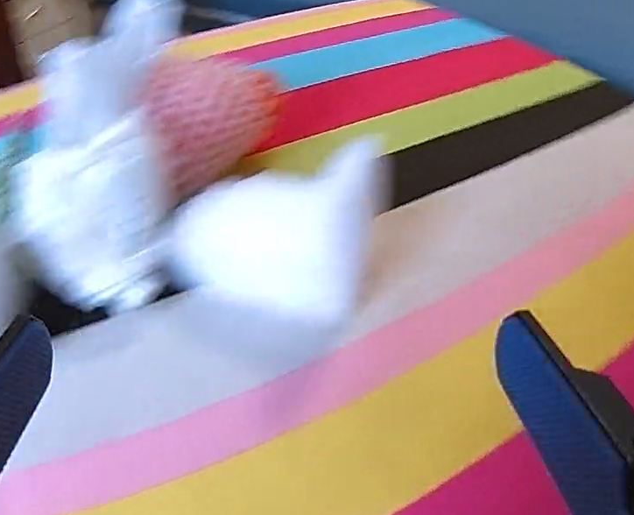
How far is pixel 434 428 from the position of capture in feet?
0.585

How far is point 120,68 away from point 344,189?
0.105 meters

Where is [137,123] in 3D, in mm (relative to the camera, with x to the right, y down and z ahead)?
(-72, -52, 203)

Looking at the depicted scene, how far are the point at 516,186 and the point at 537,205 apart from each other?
0.060ft

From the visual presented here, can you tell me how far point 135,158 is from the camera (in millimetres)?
200

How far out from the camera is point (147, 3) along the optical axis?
20.4 cm

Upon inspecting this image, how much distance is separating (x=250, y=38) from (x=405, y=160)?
23.9 centimetres

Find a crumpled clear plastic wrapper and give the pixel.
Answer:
[100,153]

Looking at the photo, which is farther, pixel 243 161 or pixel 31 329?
pixel 243 161

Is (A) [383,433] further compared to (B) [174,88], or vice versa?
(B) [174,88]

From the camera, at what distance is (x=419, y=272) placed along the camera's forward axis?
23.5 centimetres

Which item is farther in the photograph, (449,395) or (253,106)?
(253,106)

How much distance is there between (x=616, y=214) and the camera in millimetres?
256

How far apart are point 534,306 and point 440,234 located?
0.197 ft

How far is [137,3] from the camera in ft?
0.665

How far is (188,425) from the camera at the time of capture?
7.17 inches

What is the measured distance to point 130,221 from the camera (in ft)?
0.669

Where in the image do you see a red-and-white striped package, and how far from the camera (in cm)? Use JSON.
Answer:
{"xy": [207, 110], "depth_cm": 24.6}

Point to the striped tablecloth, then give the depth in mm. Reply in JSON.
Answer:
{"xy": [363, 469], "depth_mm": 169}

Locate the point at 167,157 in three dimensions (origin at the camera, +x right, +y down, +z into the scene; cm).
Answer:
(-6.8, -4.5, 23.9)
